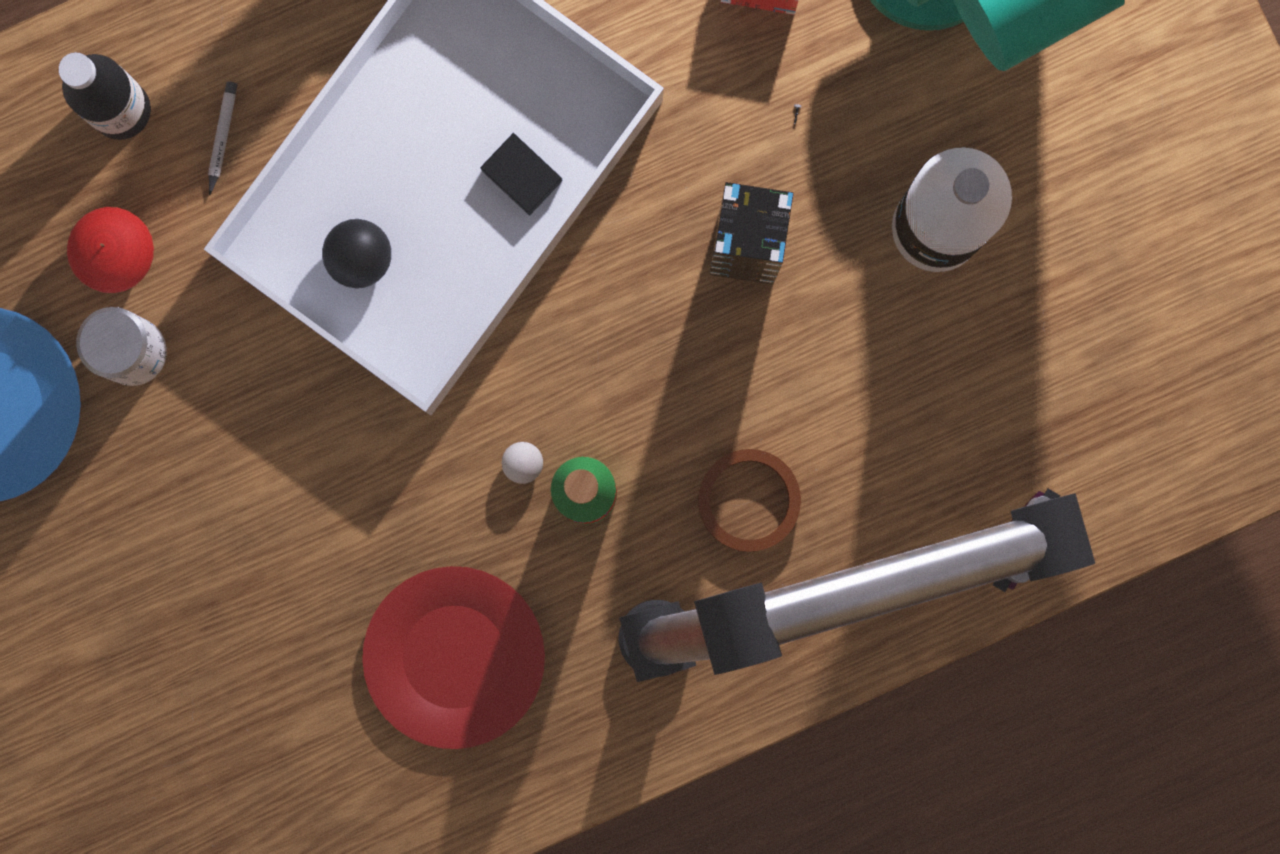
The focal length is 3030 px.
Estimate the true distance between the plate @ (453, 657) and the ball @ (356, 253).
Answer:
0.4 m
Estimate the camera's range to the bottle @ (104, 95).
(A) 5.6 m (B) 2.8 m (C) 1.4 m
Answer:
B
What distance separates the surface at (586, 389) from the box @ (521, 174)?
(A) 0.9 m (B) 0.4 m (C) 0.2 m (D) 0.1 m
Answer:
C
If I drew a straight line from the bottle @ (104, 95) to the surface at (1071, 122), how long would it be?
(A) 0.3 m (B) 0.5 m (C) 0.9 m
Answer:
C
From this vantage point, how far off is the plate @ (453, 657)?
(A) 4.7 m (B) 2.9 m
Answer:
B
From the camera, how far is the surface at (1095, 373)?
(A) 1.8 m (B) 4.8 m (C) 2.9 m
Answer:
C
